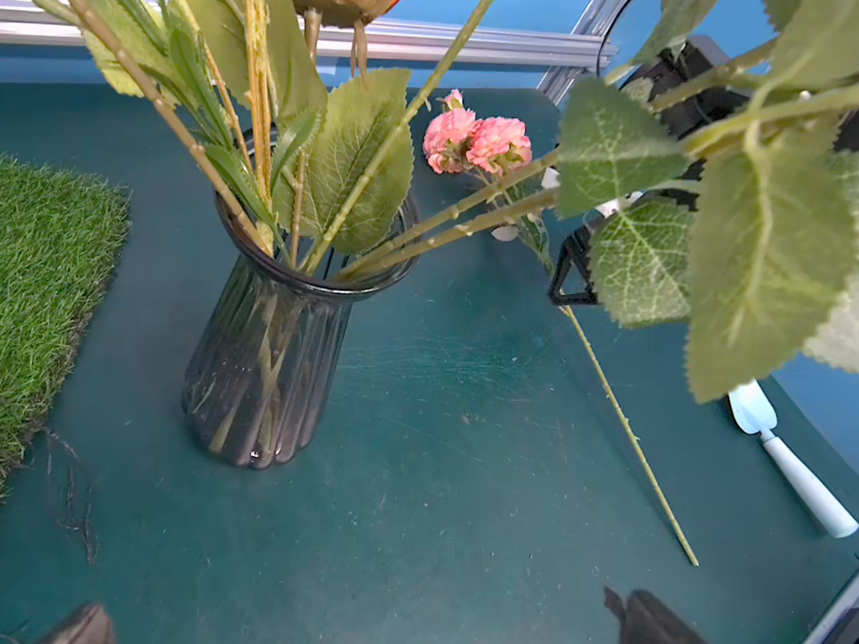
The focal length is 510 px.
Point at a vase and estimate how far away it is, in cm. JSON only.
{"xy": [264, 360], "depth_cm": 27.6}
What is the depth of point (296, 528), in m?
0.35
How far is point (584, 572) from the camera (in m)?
0.41
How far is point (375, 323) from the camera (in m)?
0.46
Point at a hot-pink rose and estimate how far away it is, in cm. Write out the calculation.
Position in the image: (497, 138)
Endpoints: (470, 143), (530, 148)
Size in pixels = sqrt((530 - 470)^2 + (148 - 143)^2) = 60 px
True size ≈ 6.8 cm
Distance = focal length * true size / size in pixels = 510 * 6.8 / 60 = 57.8 cm
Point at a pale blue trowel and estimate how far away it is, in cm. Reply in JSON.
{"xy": [755, 417], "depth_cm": 55.3}
